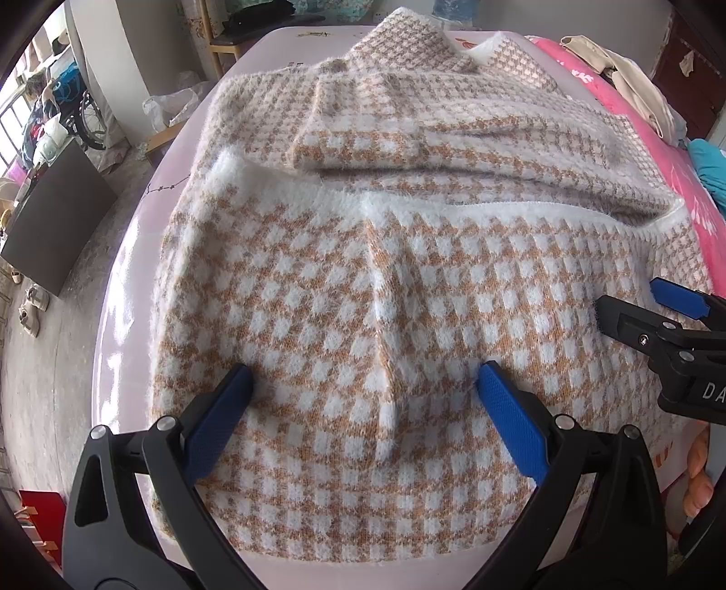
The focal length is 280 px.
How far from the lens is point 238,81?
0.182 meters

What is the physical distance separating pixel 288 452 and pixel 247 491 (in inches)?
1.11

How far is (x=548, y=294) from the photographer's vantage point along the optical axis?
0.102 m

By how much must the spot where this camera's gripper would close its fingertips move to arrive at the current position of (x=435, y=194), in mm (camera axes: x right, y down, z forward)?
(36, -83, 3)

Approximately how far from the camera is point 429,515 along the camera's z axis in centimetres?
7.8

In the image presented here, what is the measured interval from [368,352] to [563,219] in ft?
0.381

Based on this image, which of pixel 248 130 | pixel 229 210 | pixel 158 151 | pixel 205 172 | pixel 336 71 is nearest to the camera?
pixel 229 210

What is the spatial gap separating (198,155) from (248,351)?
0.137 m

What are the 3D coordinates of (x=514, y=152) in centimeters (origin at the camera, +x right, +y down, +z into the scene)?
(8.6, -7.9, 13.0)

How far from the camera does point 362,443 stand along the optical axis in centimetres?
8.7

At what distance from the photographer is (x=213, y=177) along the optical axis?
0.112m

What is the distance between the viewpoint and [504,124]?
141 millimetres

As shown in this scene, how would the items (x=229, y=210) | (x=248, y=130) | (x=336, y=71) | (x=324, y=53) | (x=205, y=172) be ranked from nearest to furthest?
(x=229, y=210)
(x=205, y=172)
(x=248, y=130)
(x=336, y=71)
(x=324, y=53)

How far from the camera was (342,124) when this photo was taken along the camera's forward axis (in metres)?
0.138

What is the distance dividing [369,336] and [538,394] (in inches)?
2.89

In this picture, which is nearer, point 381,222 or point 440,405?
point 440,405

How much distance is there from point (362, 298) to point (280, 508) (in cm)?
9.4

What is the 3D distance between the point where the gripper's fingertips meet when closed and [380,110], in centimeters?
15.3

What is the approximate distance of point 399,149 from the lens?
0.128 meters

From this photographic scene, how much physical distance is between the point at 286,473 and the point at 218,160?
14.1 centimetres

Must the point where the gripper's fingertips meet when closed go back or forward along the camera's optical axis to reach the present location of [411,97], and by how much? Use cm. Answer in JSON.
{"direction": "forward", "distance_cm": 3.5}

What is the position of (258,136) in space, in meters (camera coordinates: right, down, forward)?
(-0.073, -0.104, 0.161)

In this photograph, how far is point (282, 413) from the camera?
0.095 metres

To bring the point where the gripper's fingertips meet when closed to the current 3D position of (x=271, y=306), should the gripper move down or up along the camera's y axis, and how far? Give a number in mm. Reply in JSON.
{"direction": "up", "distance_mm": 28}

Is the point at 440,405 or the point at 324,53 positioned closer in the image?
the point at 440,405

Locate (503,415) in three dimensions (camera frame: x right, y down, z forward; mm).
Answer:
(48, 43, 80)
